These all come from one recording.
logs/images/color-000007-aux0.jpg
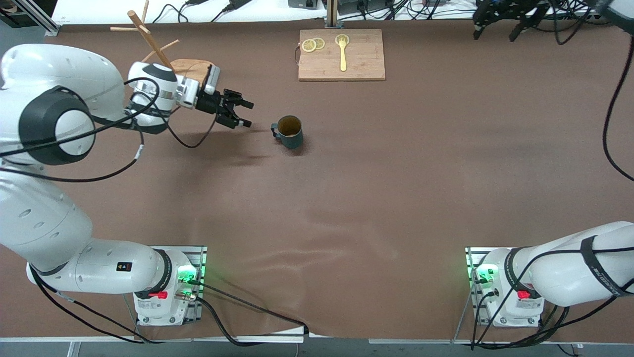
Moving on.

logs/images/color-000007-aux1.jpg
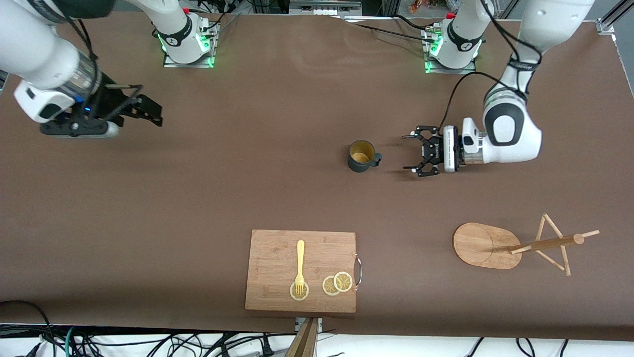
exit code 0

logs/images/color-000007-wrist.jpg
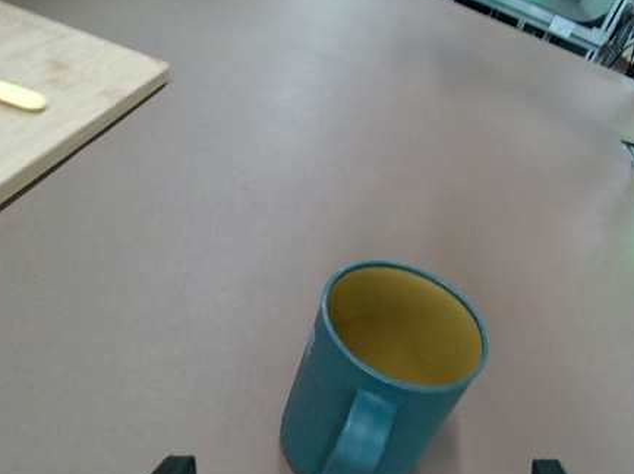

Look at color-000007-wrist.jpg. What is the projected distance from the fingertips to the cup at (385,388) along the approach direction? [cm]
6.0 cm.
